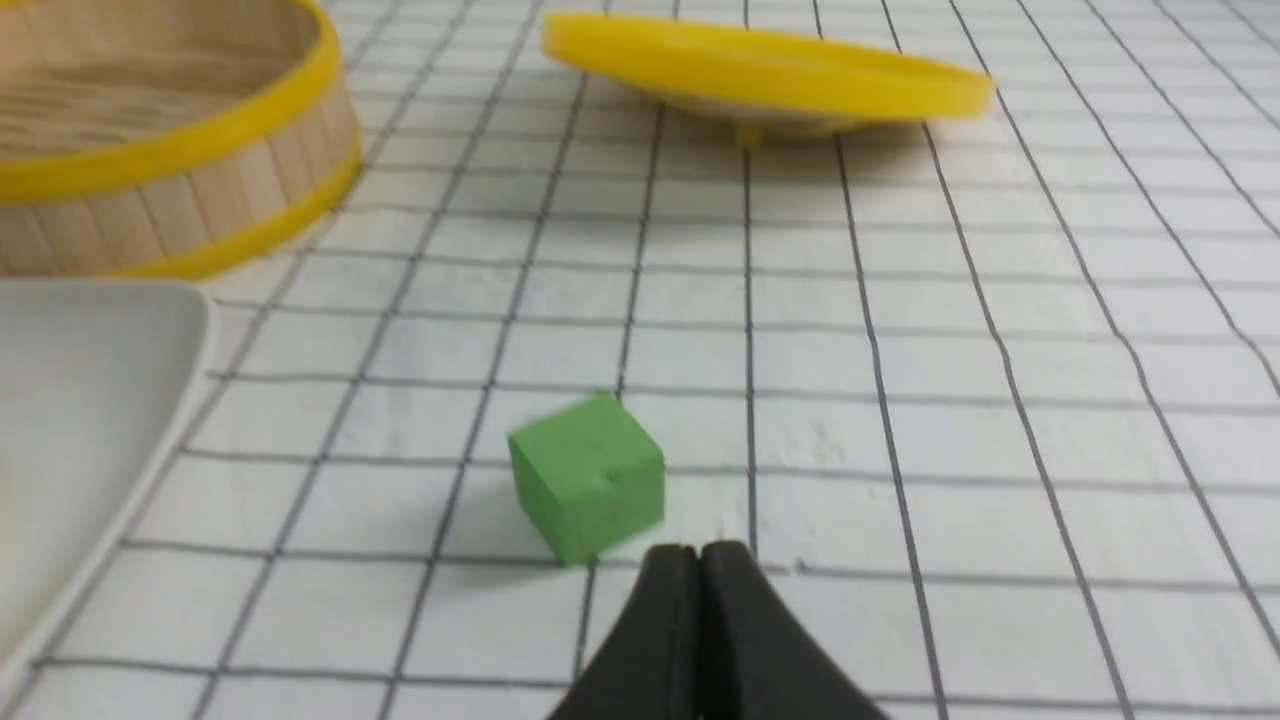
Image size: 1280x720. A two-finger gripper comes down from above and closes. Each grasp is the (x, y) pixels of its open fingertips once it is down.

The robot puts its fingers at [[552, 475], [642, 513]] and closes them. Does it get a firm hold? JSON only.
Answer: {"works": false, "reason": "too_narrow"}

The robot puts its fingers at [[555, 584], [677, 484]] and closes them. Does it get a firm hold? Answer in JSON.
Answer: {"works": true}

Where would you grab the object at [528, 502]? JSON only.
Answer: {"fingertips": [[500, 448], [702, 545]]}

